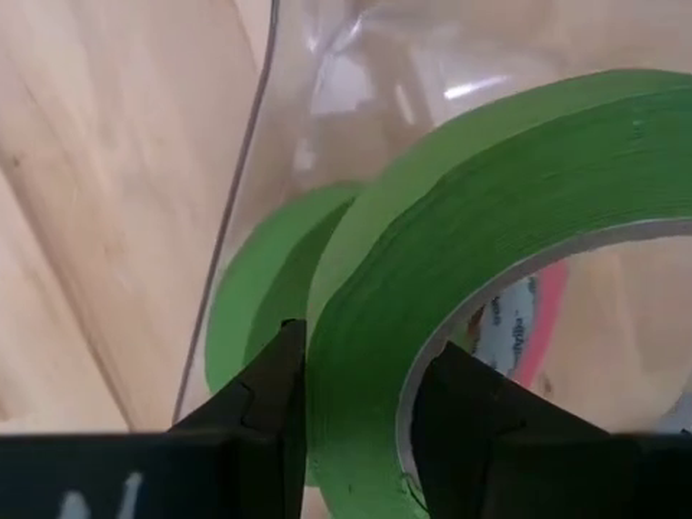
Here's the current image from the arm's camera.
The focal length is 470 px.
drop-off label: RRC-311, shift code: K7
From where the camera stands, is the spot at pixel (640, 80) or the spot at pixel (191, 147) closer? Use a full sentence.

For the spot at pixel (640, 80) versus the spot at pixel (191, 147), closer to the camera is the spot at pixel (640, 80).

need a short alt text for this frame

A black gripper at a green roll of tape above a pale wooden surface.

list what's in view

Green tape, black gripper fingers, clear plastic, something pink and white with printing on it, and a wooden surface.

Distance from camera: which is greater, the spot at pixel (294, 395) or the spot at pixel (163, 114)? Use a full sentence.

Ranking the spot at pixel (294, 395) and the spot at pixel (163, 114) by depth, the farther comes out as the spot at pixel (163, 114).

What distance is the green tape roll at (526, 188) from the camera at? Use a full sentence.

The estimated depth of the green tape roll at (526, 188) from the camera is 7.3cm.

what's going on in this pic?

A gripper's black fingers are on either side of the rim of a green tape roll, with clear plastic and light wood behind it.

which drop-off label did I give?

The drop-off label is RRC-311.

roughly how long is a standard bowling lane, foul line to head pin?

About 18 m (60 ft)

